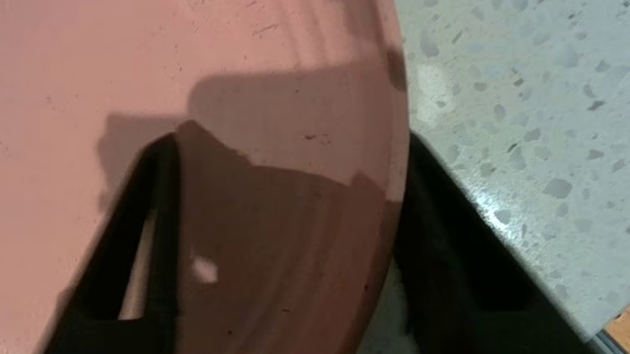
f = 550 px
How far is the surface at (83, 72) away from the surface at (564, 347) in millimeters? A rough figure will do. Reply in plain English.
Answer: My estimate is 123 millimetres.
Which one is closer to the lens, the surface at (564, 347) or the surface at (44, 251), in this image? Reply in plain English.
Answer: I'd say the surface at (564, 347).
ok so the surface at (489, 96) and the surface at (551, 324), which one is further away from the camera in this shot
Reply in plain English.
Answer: That would be the surface at (489, 96).
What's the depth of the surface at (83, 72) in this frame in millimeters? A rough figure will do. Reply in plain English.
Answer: 139 millimetres, roughly.
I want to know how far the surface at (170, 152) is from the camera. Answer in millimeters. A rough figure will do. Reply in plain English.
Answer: Around 129 millimetres.
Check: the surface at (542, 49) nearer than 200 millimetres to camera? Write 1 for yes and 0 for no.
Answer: 1
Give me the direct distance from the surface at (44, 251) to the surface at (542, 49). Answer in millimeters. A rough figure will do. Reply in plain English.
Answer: Estimated: 132 millimetres.
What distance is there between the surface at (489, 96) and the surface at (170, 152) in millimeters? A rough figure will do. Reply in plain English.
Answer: About 74 millimetres apart.
